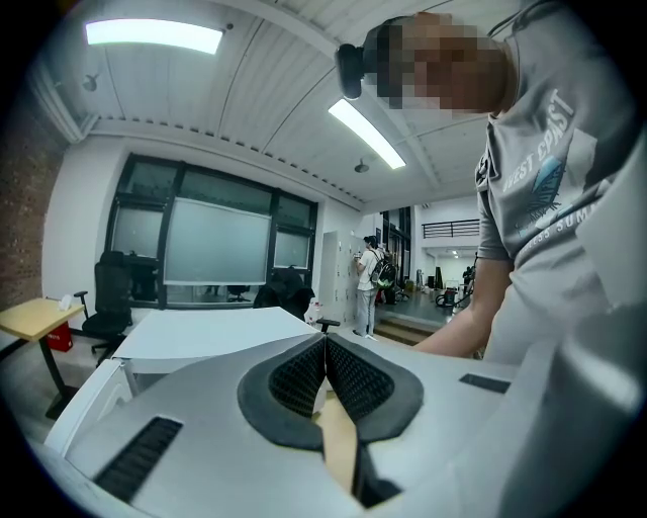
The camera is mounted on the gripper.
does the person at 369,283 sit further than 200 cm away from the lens yes
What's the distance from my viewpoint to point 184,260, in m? roughly 1.800 m
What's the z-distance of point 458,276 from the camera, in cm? roughly 398.6 cm
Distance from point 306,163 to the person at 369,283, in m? roughly 2.254 m
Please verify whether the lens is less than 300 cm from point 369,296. yes
